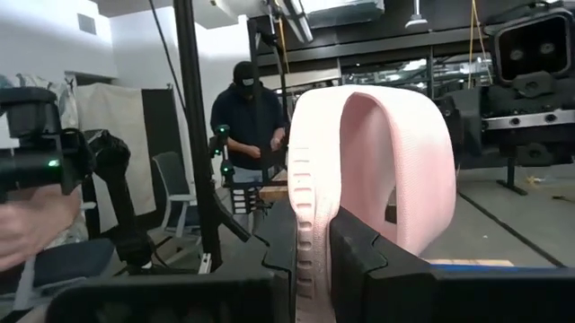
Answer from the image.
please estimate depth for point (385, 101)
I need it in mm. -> 110 mm.
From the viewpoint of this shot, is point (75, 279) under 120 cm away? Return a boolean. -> false
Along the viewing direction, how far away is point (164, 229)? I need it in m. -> Estimated at 2.396 m.
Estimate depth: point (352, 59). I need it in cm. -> Roughly 487.1 cm from the viewpoint.
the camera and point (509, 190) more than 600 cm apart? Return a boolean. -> false
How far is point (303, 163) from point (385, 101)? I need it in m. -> roughly 0.042 m
